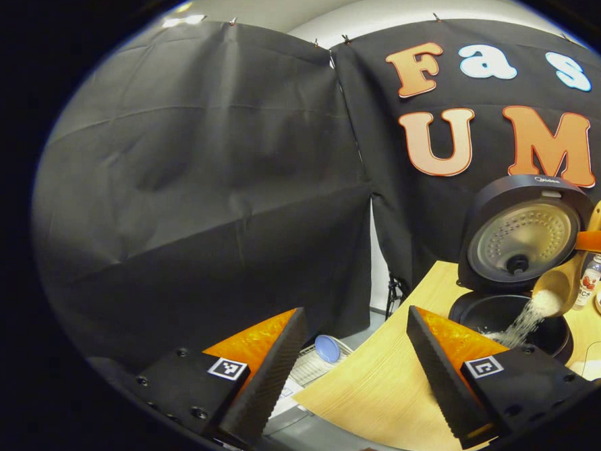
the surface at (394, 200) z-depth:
39.3 in.
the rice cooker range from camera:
9.1 in.
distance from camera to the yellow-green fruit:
No yellow-green fruit in this image.
